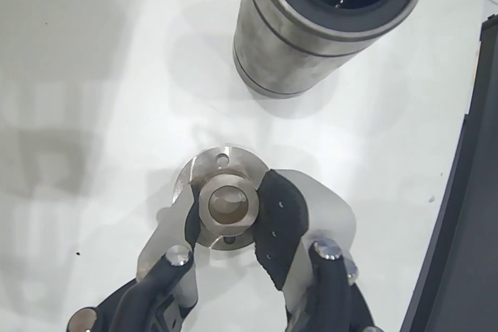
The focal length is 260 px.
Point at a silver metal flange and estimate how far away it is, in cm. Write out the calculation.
Pixel: (227, 175)
Edges: (206, 246), (228, 146)
Size in pixels = √((228 - 206)² + (246 - 146)²) = 102 px
Actual size ≈ 5.0 cm
Distance from the camera = focal length · actual size / size in pixels = 260 · 5.0 / 102 = 12.7 cm
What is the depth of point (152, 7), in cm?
12.9
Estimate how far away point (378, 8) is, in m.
0.07
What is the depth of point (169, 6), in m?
0.13
